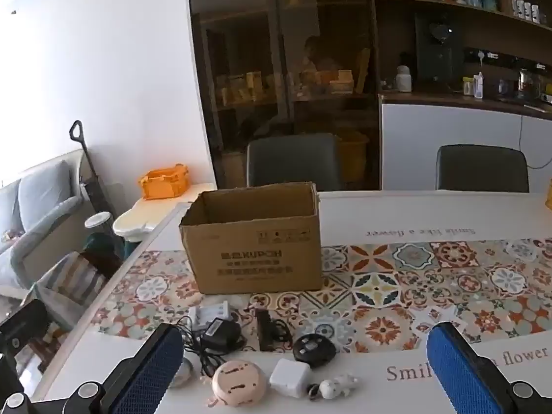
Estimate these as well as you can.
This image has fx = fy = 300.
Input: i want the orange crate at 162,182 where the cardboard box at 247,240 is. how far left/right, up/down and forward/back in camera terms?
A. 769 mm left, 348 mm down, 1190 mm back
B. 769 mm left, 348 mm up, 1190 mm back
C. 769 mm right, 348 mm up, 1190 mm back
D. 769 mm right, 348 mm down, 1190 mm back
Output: D. 769 mm right, 348 mm down, 1190 mm back
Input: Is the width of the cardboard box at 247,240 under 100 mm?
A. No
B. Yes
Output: A. No
